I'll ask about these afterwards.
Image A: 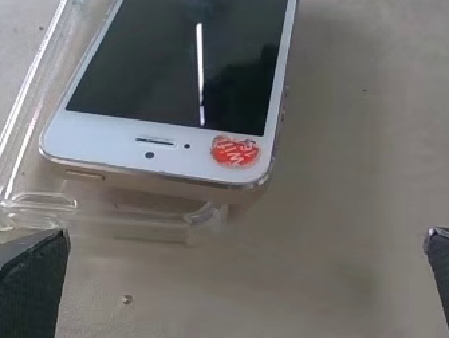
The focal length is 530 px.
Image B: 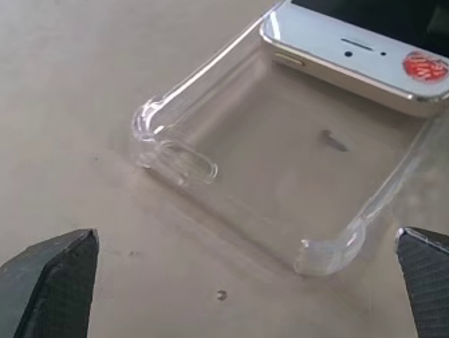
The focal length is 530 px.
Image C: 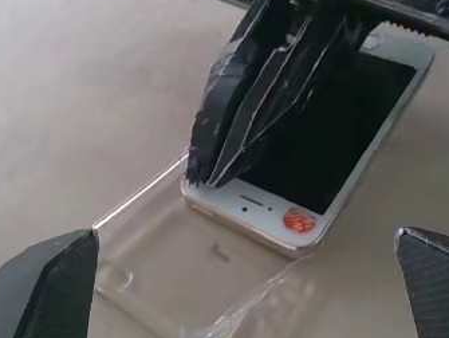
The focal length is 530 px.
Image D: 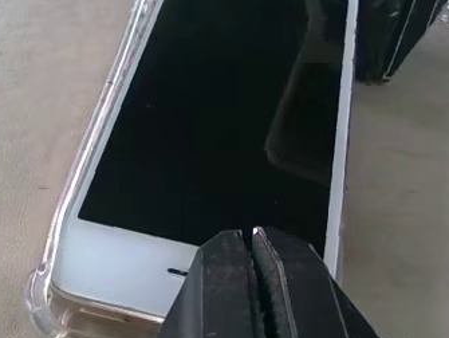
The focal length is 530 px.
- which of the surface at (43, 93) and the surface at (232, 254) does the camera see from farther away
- The surface at (43, 93) is further away.
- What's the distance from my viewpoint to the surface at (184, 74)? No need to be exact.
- It's 136 millimetres away.
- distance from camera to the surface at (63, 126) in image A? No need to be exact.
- Maybe 126 millimetres.
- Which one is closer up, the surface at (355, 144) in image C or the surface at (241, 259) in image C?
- Pretty sure it's the surface at (241, 259) in image C.
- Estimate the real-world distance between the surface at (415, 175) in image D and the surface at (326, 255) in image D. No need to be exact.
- That's roughly 49 millimetres.
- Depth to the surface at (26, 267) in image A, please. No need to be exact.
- Looks like 78 millimetres.
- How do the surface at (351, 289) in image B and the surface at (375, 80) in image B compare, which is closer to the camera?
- I'd say the surface at (351, 289) in image B.
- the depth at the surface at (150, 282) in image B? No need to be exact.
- Roughly 112 millimetres from the viewpoint.
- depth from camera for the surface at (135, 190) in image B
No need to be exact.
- 127 millimetres, roughly.
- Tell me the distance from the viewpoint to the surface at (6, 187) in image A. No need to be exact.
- Around 136 millimetres.
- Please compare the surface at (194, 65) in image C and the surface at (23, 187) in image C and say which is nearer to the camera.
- It looks like the surface at (23, 187) in image C is nearer.
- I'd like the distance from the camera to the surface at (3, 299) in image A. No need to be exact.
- The camera is 67 millimetres from the surface at (3, 299) in image A.
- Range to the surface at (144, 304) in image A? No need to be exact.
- Depth: 116 millimetres.
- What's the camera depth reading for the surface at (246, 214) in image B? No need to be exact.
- 125 millimetres from the camera.
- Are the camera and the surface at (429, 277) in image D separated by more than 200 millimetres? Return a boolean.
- false
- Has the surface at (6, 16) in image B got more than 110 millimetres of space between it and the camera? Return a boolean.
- true
